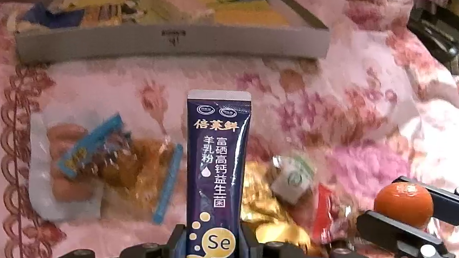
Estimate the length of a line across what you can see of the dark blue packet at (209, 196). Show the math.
Real span ≈ 2.8 cm
Edges: (186, 195), (241, 198)
Span in pixels = √((241 − 186)² + (198 − 195)²) = 55 px
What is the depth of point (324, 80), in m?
0.337
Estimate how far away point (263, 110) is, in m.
0.303
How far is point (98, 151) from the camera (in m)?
0.227
